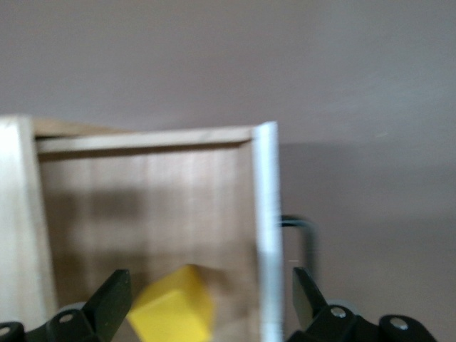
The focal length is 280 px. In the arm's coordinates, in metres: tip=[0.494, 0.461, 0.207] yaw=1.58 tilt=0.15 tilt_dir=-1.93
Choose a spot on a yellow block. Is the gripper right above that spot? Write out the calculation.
Yellow block: pixel (172, 308)
Where the gripper would land: (229, 232)
Error right in the image ≈ -0.030 m
Error up in the image ≈ -0.033 m
Image right, in the arm's axes = (cos(yaw), sin(yaw)) = (cos(1.58), sin(1.58)) = (-0.009, 1.000)
Image up, in the arm's axes = (-sin(yaw), cos(yaw)) = (-1.000, -0.009)
Move = error right · image right + error up · image up = -0.030 · (-0.009, 1.000) + (-0.033) · (-1.000, -0.009) = (0.033, -0.030) m
New position = tip + move = (0.494, 0.461) + (0.033, -0.030) = (0.527, 0.431) m
Distance to move = √(0.033² + (-0.030)²) = 0.045 m
Lined up (within 0.02 m)? 0.045 ≥ 0.02, so no
